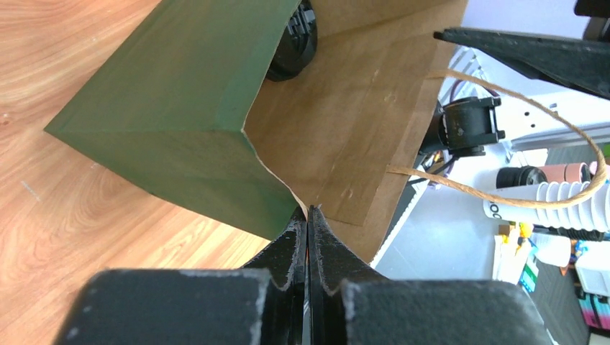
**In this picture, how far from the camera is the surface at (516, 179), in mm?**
693 mm

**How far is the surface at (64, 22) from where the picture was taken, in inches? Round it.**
12 in

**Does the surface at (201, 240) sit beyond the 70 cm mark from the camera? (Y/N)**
N

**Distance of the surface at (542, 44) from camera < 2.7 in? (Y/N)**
N

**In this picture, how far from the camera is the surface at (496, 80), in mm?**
724 mm

